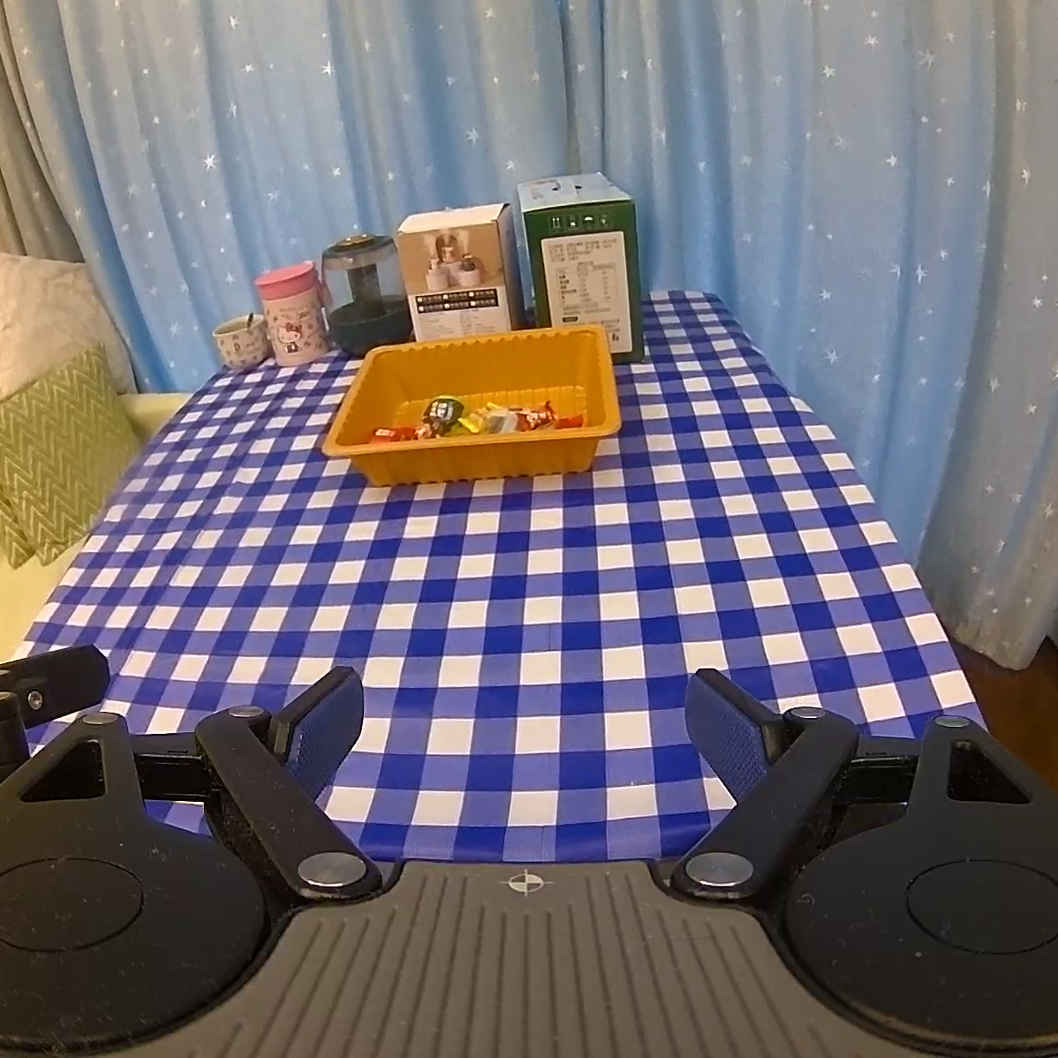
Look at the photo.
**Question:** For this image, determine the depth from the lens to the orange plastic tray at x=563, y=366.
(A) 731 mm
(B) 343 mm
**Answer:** A

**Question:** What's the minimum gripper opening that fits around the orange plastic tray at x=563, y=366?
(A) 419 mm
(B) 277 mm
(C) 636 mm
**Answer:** B

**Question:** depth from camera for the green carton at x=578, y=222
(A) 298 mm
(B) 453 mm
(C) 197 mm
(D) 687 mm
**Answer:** D

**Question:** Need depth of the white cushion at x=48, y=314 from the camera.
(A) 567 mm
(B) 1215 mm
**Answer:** B

